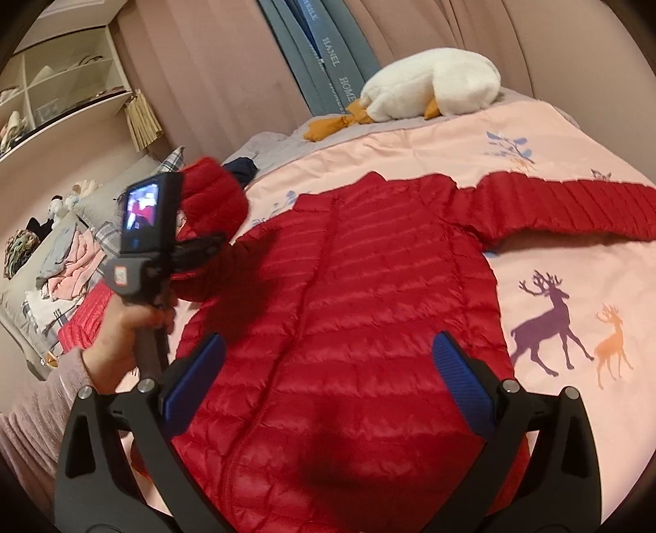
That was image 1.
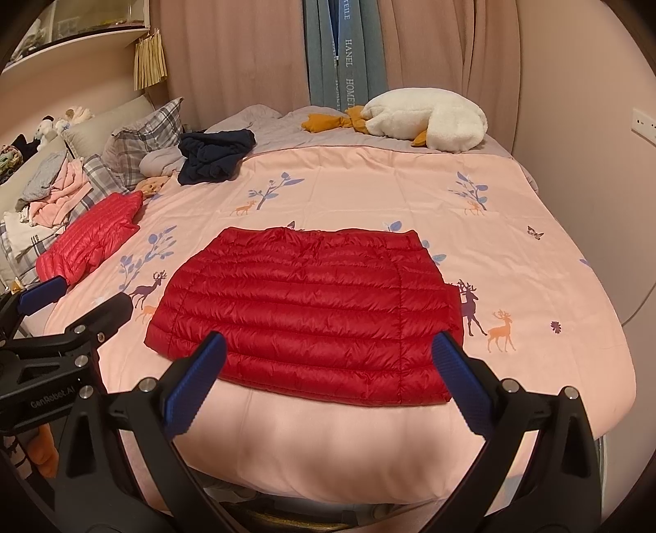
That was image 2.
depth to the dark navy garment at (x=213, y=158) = 31 inches
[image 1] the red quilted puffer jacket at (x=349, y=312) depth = 10 inches
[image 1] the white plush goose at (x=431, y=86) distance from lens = 22 inches
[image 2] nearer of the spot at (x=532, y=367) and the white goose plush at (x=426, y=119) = the spot at (x=532, y=367)
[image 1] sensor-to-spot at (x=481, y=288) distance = 8 inches
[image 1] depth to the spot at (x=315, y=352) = 9 inches
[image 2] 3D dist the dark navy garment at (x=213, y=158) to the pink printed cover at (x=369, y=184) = 22 inches
